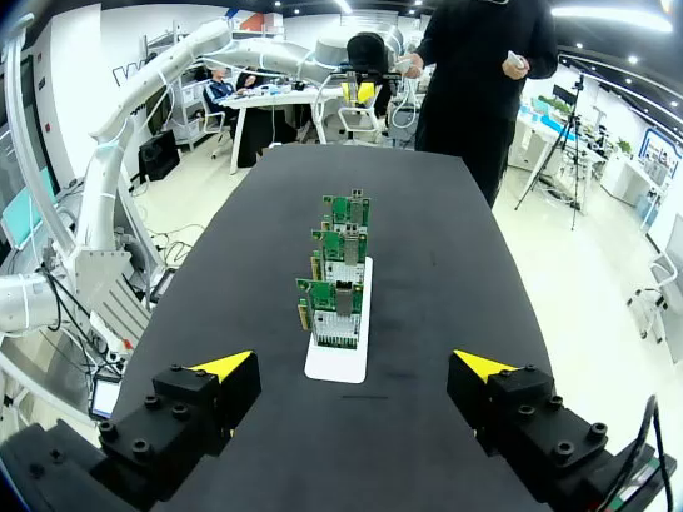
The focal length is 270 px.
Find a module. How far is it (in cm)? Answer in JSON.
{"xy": [329, 308], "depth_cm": 26.4}
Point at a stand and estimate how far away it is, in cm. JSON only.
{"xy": [329, 364], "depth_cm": 33.1}
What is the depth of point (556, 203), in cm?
226.8
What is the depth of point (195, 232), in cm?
173.0
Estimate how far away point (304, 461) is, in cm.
24.2
